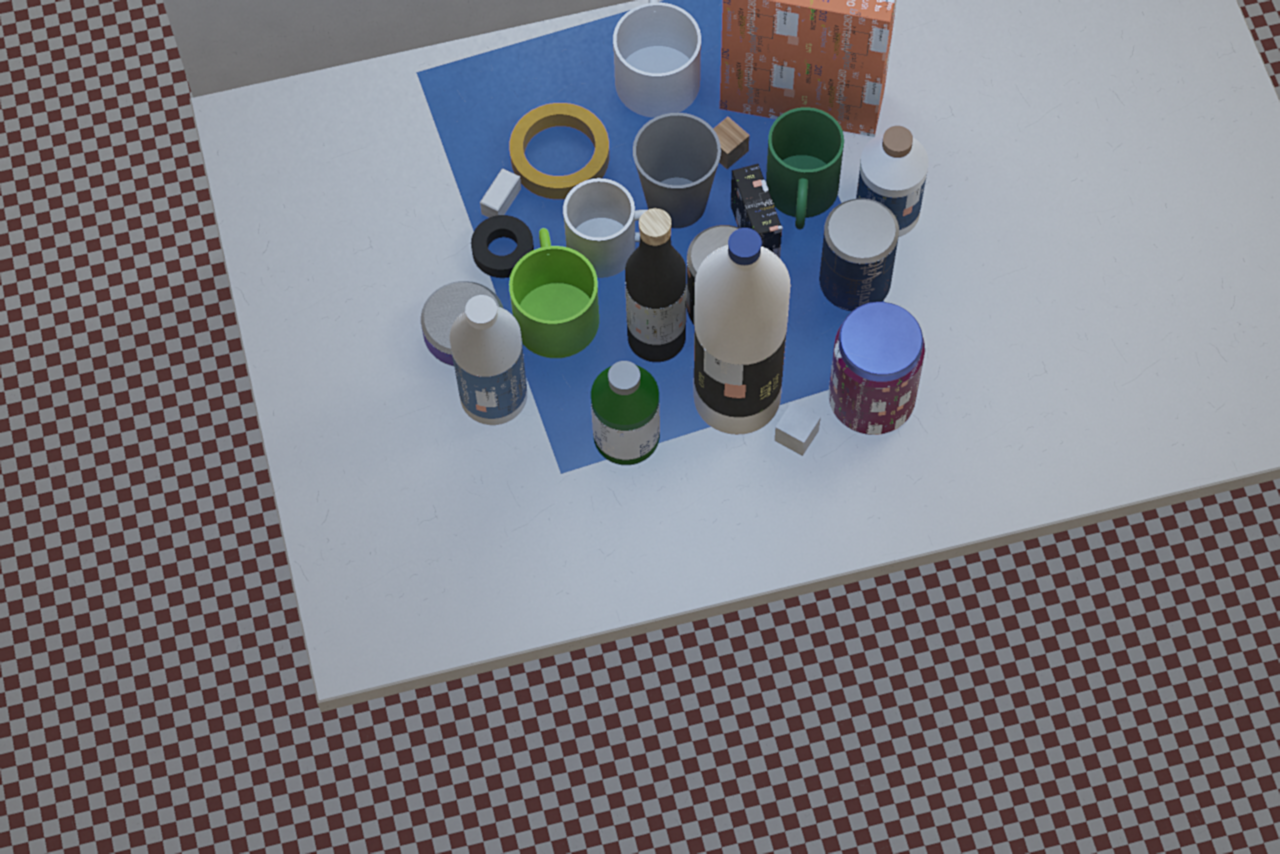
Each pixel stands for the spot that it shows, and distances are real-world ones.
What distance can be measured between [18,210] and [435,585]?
1239 mm

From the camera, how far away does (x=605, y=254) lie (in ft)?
8.50

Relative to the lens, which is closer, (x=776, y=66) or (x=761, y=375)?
(x=761, y=375)

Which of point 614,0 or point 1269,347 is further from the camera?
point 614,0

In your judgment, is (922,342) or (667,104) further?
(667,104)

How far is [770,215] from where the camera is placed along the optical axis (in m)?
2.58

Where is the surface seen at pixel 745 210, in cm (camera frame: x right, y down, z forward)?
(10.7, -21.9, 258.7)

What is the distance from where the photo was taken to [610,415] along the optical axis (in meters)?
2.46

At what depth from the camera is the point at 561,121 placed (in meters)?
2.71

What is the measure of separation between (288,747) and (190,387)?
0.52m

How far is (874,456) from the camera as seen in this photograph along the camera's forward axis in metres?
2.54

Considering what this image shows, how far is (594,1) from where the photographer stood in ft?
10.11

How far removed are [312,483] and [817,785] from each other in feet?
2.83

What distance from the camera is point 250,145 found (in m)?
2.71

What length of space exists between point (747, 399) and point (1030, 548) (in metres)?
0.85

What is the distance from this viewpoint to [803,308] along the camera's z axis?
2.62 m

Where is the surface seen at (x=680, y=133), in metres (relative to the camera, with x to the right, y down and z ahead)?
(0.041, -0.300, 2.619)
